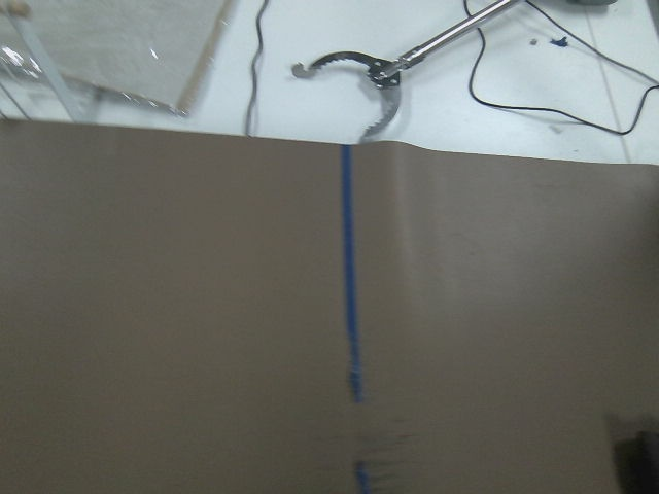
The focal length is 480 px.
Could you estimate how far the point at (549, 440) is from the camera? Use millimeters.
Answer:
404
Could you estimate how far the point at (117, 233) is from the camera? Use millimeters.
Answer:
442
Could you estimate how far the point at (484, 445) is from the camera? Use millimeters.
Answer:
398
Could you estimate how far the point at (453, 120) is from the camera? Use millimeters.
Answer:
656
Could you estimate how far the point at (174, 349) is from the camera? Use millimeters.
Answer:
407
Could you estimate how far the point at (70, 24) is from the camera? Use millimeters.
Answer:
631
